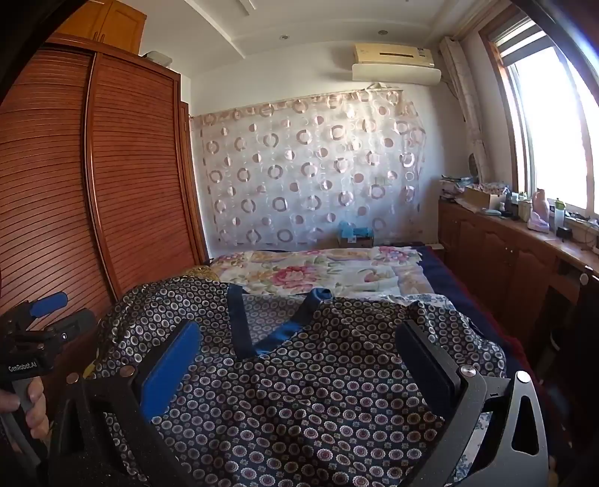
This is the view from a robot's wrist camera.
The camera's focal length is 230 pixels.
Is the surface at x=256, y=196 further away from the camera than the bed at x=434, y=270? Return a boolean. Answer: true
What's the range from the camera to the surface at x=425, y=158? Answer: The surface at x=425, y=158 sits about 1.82 meters away.
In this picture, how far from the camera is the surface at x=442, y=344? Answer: Close to 0.29 meters.
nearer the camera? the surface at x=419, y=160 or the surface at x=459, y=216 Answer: Pretty sure it's the surface at x=459, y=216.
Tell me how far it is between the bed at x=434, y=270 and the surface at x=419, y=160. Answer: Somewhere around 1.26 meters.
